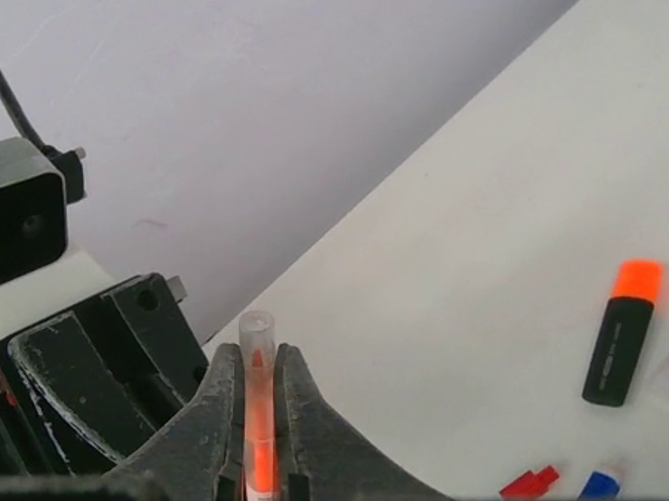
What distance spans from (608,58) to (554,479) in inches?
17.11

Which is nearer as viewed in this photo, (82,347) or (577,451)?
(82,347)

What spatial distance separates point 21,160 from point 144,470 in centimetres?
15.1

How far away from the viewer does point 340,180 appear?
0.765 m

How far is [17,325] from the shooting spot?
200mm

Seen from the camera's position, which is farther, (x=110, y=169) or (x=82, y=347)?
(x=110, y=169)

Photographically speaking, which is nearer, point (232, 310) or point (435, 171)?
point (435, 171)

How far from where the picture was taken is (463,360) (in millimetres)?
481

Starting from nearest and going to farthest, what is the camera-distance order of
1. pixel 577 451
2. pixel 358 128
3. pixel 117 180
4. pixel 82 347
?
pixel 82 347, pixel 577 451, pixel 117 180, pixel 358 128

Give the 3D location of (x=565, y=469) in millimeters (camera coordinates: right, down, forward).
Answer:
(135, 129, 383)

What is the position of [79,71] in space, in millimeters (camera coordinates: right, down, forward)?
(-244, -170, 597)

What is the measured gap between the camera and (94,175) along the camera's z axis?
2.077ft

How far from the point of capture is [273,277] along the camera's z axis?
2.509 feet

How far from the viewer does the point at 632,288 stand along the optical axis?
432 millimetres

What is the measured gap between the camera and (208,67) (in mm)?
653

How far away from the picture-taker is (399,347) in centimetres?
52.5

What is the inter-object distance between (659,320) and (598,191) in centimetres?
14.0

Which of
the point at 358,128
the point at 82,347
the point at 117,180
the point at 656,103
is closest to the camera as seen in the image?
the point at 82,347

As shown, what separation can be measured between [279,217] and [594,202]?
345 mm

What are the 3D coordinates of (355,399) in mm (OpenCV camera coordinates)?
(15, 119, 509)

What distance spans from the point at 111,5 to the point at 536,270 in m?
0.445

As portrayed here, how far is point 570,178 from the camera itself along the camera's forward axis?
55.7 centimetres
